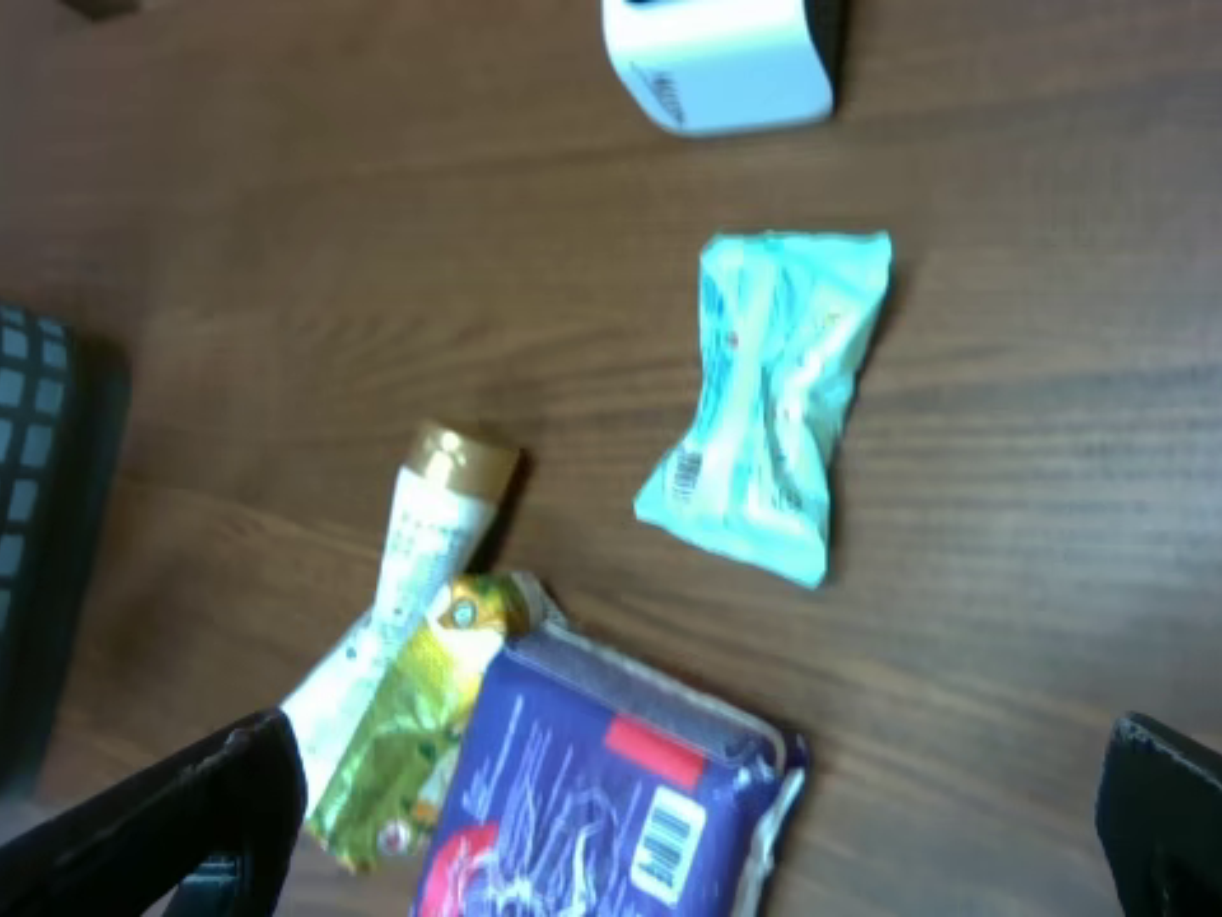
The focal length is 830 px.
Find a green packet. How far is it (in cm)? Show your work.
Position in the image: (372, 818)
Edge pixels: (344, 863), (512, 575)
Span in pixels = √((512 - 344)² + (863 - 575)²) = 333 px
Actual span ≈ 13.7 cm
Depth = focal length × actual span / span in pixels = 830 × 13.7 / 333 = 34.1 cm
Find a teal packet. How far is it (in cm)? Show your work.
Position in the image: (790, 296)
Edge pixels: (726, 556), (795, 235)
Span in pixels = √((795 - 726)² + (556 - 235)²) = 328 px
Actual span ≈ 12.6 cm
Depth = focal length × actual span / span in pixels = 830 × 12.6 / 328 = 31.9 cm
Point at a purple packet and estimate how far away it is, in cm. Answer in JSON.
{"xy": [627, 780], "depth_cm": 28.2}
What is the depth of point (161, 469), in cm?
55.6
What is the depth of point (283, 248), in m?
0.53
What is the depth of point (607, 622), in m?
0.36
